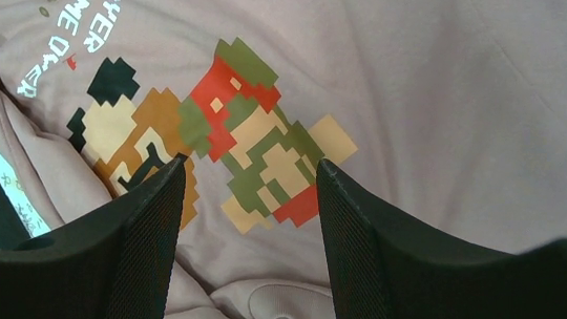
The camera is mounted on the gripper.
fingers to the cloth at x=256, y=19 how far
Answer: 3.9 inches
